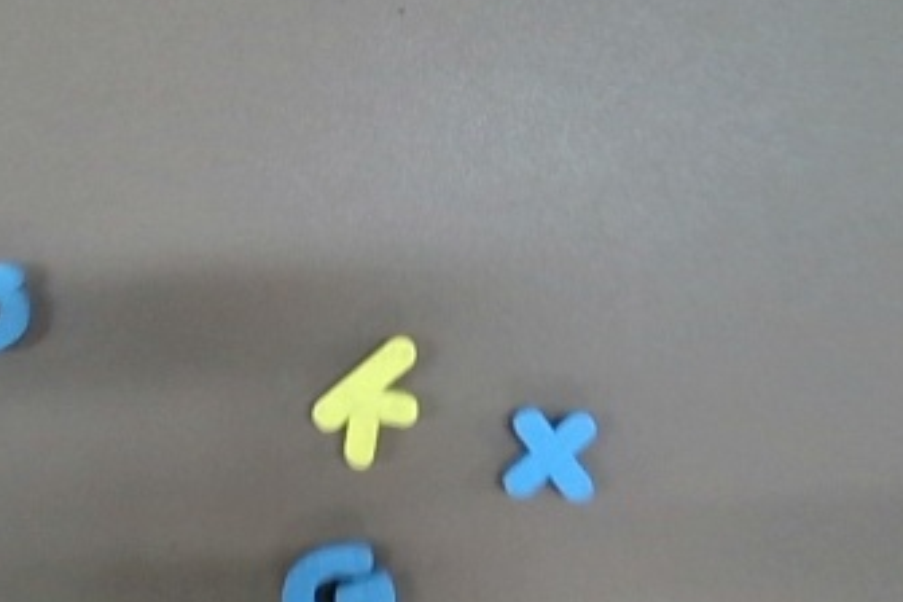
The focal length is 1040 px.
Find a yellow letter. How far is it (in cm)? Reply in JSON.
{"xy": [366, 399], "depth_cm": 28.2}
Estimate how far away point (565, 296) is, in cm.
28.4
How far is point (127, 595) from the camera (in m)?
0.297
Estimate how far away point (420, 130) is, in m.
0.277
